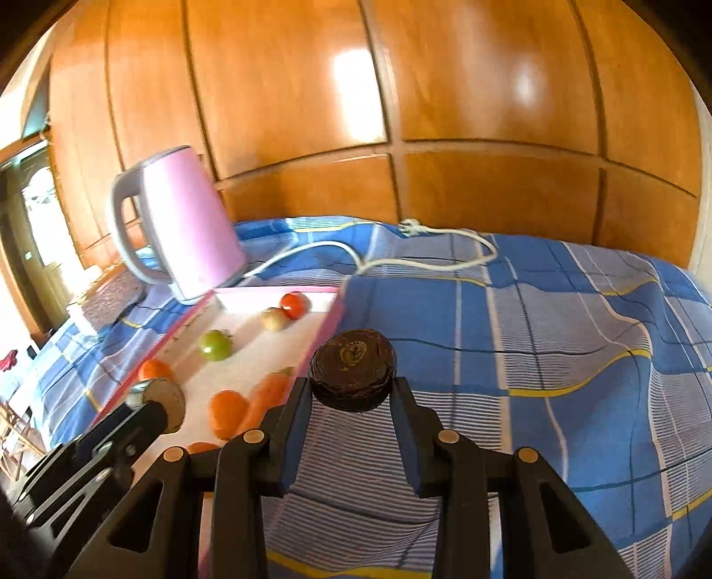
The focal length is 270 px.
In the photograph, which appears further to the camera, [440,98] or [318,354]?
[440,98]

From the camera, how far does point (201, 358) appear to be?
26.5 cm

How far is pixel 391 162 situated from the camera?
0.405 meters

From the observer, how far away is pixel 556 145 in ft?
0.939

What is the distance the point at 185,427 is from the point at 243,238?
43.6cm

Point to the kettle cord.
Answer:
(427, 263)

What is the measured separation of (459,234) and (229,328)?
0.348 m

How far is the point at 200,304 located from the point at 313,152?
0.316 meters

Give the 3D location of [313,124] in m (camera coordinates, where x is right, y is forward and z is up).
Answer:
(-0.061, 0.389, 0.318)

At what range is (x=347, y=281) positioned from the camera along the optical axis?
12.64 inches

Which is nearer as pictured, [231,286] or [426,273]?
[426,273]

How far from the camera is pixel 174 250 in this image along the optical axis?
329mm

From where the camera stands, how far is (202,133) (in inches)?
17.14

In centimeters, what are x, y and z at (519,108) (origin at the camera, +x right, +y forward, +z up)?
(26.2, 27.5, 31.2)

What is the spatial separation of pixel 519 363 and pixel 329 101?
0.458 meters

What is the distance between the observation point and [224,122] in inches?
16.25

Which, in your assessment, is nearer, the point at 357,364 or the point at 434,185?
the point at 357,364

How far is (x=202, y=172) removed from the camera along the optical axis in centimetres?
32.8

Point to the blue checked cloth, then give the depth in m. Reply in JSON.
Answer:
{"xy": [556, 348], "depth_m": 0.202}
